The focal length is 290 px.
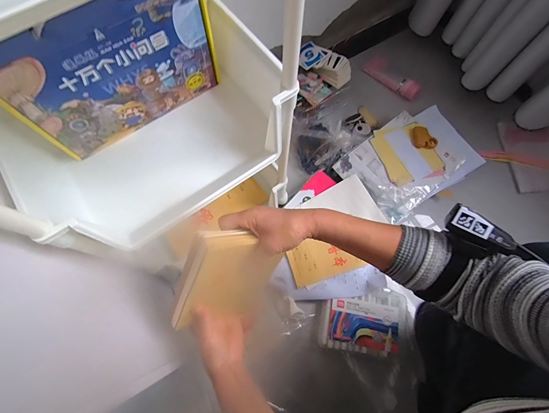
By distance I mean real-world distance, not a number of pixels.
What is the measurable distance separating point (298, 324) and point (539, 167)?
2.507 ft

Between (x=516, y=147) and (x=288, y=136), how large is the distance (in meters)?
0.716

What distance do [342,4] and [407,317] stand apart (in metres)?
1.015

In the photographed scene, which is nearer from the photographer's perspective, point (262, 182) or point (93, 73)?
point (93, 73)

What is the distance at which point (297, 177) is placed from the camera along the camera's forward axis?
0.803m

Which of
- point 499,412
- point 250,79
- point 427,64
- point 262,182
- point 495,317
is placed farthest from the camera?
point 427,64

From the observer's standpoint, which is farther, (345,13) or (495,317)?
(345,13)

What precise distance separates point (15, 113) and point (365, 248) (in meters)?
0.445

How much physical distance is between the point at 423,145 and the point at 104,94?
718 millimetres

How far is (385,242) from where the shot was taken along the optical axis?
14.22 inches

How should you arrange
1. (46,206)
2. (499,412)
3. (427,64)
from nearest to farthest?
(499,412)
(46,206)
(427,64)

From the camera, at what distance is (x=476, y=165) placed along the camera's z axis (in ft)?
2.420

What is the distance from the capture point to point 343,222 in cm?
36.9

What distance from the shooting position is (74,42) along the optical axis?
0.313 metres

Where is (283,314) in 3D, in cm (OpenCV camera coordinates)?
(2.0, 24.4, 65.9)

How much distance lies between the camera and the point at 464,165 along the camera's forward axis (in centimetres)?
74.2

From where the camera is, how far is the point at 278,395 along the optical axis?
0.642 metres

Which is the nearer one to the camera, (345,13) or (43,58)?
(43,58)

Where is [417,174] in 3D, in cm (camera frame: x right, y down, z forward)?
(37.0, -8.4, 75.0)

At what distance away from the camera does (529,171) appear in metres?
0.781

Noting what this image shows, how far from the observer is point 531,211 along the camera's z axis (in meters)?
0.769

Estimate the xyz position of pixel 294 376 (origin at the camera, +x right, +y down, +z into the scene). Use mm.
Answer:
(46, 383, 653)

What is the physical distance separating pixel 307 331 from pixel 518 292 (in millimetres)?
462
